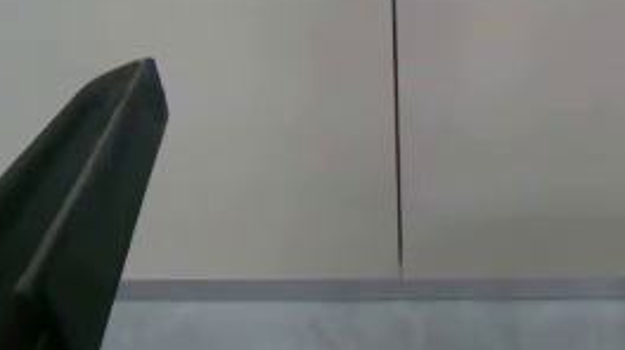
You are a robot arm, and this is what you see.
(1) When you look at this picture and think about how far things are from the camera, which would you say is nearer, the point at (216, 344) or the point at (344, 83)?
Solution: the point at (344, 83)
(2) How far from the camera would you say the cabinet doors at (585, 36) is?
Solution: 50.8 cm
(3) distance camera the point at (152, 223)
Solution: 68.2 cm
(4) Which is the closer of the two, the point at (147, 29) or the point at (273, 282)?
Solution: the point at (147, 29)
